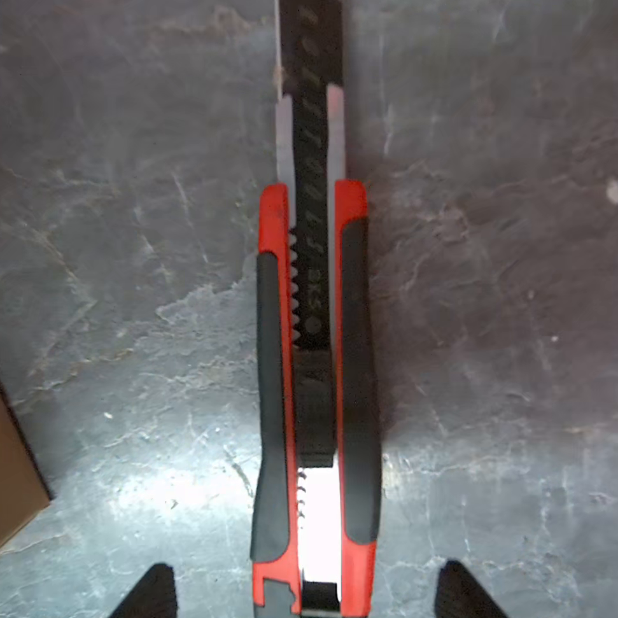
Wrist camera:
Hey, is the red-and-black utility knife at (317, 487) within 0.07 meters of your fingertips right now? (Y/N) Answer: Y
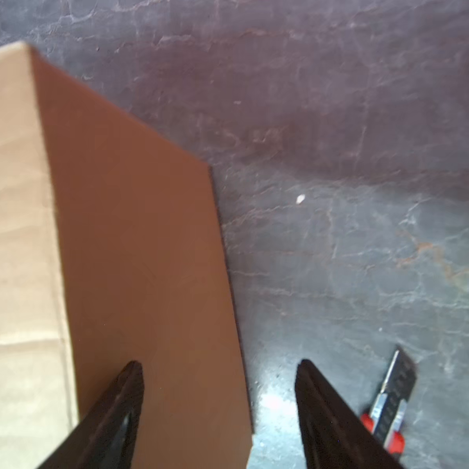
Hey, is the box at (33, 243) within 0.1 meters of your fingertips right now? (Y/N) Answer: Y
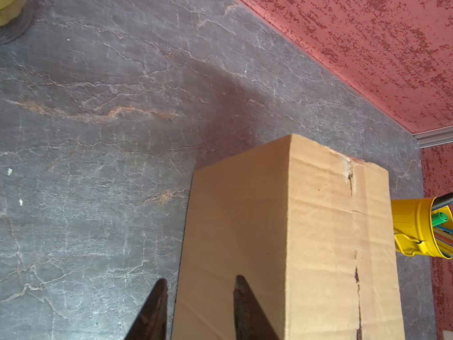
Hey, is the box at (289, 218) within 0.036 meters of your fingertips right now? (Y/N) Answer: N
